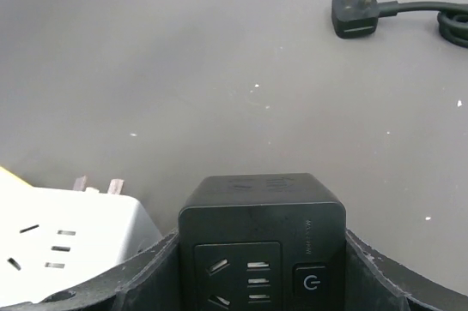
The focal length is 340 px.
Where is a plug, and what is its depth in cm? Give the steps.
Pixel: (355, 9)
Endpoints: (332, 10), (379, 7)
Size in pixels = √((379 - 332)² + (10 - 7)²) = 47 px
True size ≈ 3.7 cm
Depth = focal length × true size / size in pixels = 340 × 3.7 / 47 = 26.8 cm
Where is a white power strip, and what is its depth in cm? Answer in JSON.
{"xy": [62, 236], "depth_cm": 12.8}
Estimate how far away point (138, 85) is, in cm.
24.1
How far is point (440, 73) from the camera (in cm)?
27.2
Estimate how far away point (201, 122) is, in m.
0.231
